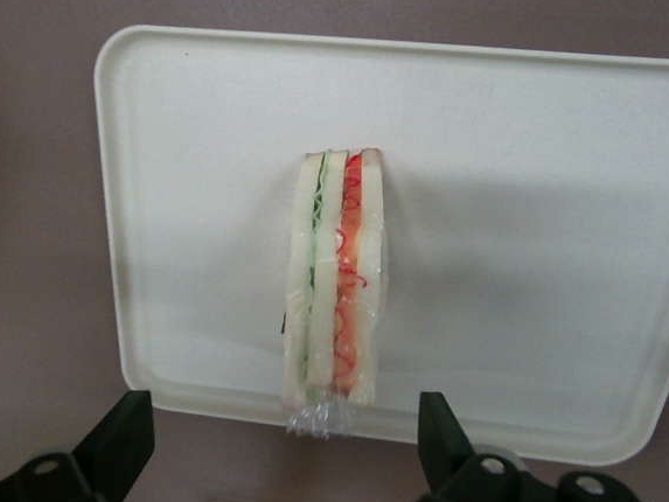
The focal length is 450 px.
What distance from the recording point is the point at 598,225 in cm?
27.8

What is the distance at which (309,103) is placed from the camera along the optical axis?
0.883ft

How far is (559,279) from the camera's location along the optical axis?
29.1 cm

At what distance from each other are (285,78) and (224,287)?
0.474ft

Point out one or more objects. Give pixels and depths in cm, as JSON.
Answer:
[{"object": "tray", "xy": [507, 200], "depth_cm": 27.8}, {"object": "sandwich", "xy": [336, 276], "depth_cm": 23.5}]

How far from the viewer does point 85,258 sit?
319 mm

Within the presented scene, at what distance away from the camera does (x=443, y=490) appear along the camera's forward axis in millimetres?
93

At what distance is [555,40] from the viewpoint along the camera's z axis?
248 millimetres

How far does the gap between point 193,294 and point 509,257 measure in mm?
215

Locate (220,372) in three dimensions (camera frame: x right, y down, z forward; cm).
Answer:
(-8.7, 9.2, 33.9)

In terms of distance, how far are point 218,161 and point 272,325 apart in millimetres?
119

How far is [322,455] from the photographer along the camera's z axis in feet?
1.173

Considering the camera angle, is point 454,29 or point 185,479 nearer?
point 454,29

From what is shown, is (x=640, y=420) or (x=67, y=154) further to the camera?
(x=640, y=420)

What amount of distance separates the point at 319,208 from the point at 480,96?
0.112 m

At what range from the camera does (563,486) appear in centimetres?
9.7

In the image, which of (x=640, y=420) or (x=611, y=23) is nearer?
(x=611, y=23)

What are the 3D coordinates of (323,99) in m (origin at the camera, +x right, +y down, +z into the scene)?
(-0.006, -0.089, 0.268)
